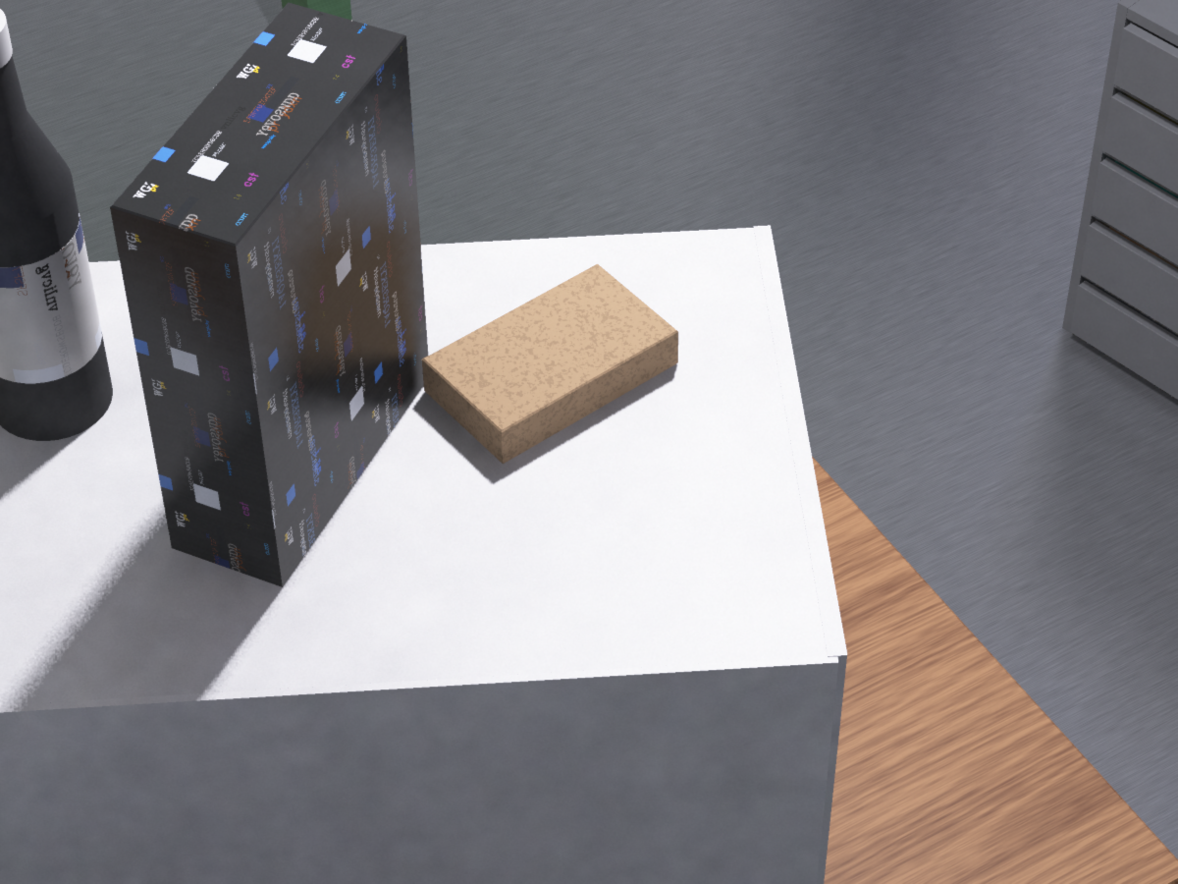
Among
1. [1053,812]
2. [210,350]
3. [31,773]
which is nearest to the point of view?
[210,350]

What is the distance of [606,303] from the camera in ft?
4.341

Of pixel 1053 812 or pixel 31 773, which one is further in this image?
pixel 1053 812

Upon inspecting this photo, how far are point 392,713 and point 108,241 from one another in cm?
197.9

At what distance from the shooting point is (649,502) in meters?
1.262

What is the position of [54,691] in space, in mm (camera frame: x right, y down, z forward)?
(-240, 112, 1184)

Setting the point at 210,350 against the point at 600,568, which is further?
the point at 600,568

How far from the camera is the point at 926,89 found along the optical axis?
327.0 centimetres

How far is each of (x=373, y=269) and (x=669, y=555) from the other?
0.192m

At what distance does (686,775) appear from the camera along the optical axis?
1.247 meters

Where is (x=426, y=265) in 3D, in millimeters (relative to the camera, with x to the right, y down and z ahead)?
(-85, -92, 1378)

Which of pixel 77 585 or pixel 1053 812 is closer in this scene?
pixel 77 585

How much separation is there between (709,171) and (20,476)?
1.966 metres

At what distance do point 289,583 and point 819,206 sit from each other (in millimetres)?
1967

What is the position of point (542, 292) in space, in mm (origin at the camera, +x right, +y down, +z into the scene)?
(-24, -77, 1364)

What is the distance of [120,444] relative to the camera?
4.233 feet

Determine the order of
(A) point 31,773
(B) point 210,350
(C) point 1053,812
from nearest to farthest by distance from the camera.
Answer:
(B) point 210,350 → (A) point 31,773 → (C) point 1053,812

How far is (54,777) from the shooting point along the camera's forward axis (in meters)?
1.213

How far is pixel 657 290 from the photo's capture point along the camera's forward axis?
1364 millimetres

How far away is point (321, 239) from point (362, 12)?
2292mm

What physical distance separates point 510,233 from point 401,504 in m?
1.849

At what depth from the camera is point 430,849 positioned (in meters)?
1.275

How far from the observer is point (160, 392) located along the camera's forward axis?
1161mm
